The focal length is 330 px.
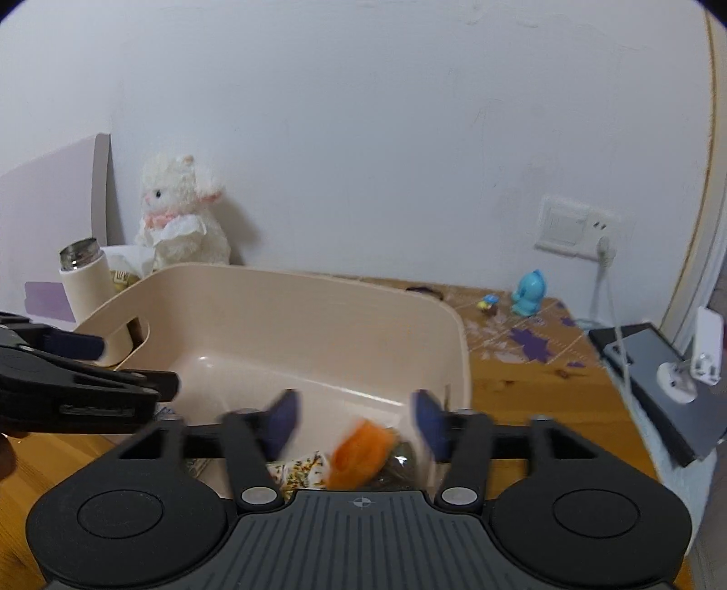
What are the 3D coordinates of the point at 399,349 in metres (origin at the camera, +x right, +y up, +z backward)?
(0.033, -0.026, -0.297)

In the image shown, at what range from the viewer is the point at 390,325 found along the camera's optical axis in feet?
0.954

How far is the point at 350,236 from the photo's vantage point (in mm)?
535

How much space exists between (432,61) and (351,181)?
0.228 meters

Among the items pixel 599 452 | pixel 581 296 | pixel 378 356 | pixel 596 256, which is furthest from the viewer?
pixel 581 296

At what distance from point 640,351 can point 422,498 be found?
63.2 cm

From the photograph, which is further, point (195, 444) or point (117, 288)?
point (117, 288)

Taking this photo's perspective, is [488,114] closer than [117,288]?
No

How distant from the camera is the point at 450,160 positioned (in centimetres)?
45.2

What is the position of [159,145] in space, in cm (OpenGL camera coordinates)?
(-35.6, 30.7, -46.6)

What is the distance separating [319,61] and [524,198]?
374 millimetres

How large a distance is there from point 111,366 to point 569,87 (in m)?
0.755

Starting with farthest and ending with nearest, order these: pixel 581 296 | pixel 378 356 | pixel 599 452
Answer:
1. pixel 581 296
2. pixel 378 356
3. pixel 599 452

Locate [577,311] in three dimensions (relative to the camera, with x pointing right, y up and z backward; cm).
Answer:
(41.3, 1.6, -55.6)

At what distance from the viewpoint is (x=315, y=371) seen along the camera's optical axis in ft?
1.109

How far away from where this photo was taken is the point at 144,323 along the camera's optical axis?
11.43 inches

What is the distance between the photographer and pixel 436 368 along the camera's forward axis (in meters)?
0.270

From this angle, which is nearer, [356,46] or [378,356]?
[378,356]

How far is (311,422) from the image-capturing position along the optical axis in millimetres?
301

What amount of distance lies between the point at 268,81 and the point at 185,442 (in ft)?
1.705

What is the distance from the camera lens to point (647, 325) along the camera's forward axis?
526mm

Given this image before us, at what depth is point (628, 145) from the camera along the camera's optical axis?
0.380 meters

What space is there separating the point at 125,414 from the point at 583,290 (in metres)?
0.669
